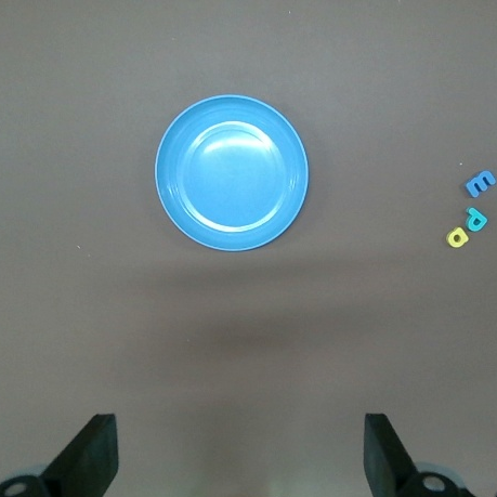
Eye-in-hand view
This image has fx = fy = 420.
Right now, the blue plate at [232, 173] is 432mm from the gripper tips.
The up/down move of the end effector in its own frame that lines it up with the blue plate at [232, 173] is 147mm up.
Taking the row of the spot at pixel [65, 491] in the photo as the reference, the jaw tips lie above it.
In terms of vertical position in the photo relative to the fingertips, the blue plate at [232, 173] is further up.
